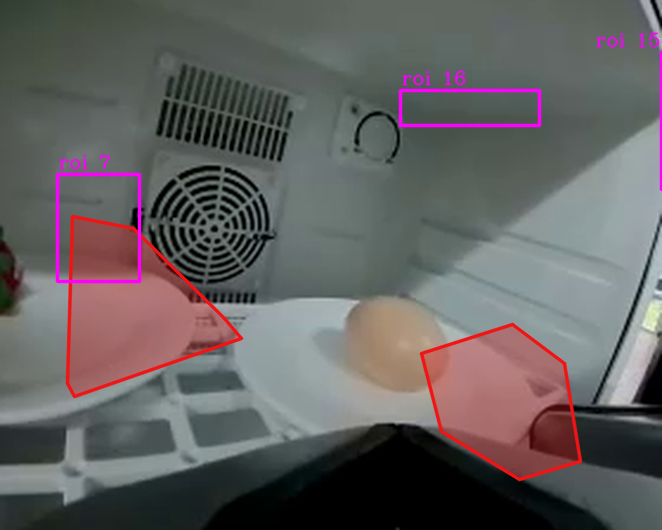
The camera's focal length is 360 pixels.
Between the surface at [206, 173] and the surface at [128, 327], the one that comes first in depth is the surface at [128, 327].
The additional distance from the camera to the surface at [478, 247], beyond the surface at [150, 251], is 3.3 centimetres.
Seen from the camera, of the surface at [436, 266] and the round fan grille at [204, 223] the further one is the surface at [436, 266].
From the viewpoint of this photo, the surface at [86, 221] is 20.1 centimetres away.
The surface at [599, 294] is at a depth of 17.8 centimetres.
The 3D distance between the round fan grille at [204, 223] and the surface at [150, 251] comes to 3.8 centimetres.
